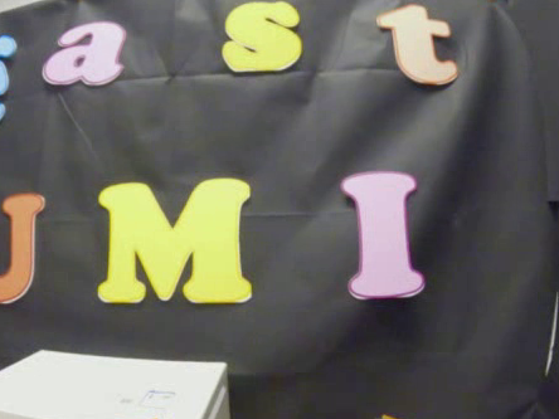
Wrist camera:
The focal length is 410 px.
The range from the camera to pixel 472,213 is 85.9 centimetres.
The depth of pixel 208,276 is 88.0 centimetres.
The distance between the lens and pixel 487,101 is 87.4 centimetres.
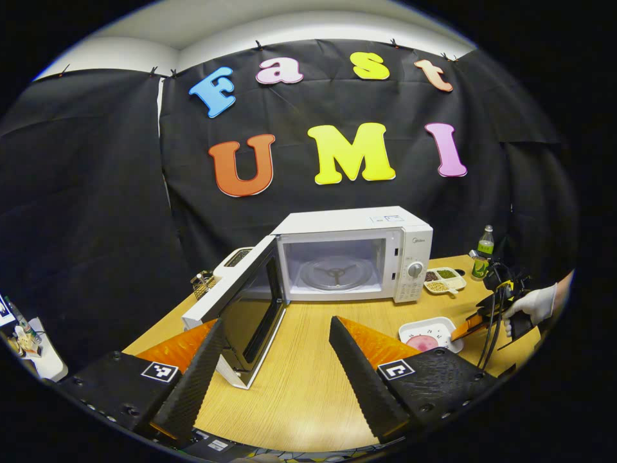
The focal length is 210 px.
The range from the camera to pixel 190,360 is 7.4 centimetres.
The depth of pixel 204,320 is 19.4 centimetres.
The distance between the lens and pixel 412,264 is 44.3 centimetres.
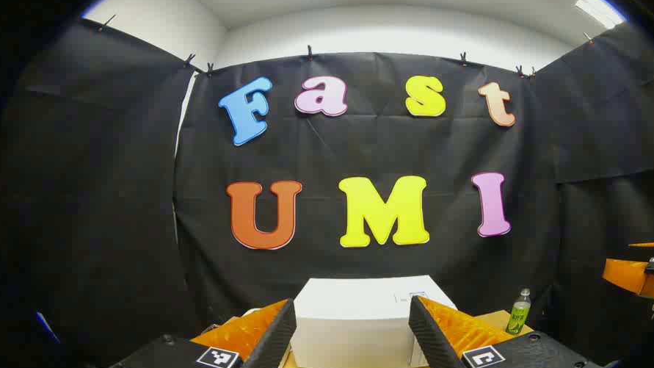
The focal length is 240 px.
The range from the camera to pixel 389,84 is 90.6 centimetres.
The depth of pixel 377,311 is 42.5 centimetres.
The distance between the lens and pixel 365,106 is 90.2 centimetres.
